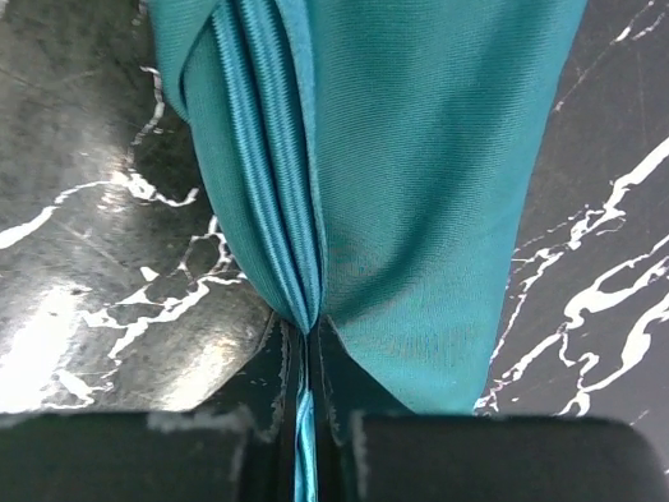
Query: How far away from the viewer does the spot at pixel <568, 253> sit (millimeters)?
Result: Maybe 167 millimeters.
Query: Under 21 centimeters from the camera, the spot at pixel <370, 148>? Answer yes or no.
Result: Yes
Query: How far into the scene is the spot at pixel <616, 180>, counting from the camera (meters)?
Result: Roughly 0.153 meters.
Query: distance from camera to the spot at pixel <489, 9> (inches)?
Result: It's 4.5 inches away.
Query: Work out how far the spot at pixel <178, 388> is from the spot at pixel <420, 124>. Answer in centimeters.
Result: Around 10.9 centimeters, point to point.
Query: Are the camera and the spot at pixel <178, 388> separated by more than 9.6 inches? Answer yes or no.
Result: No
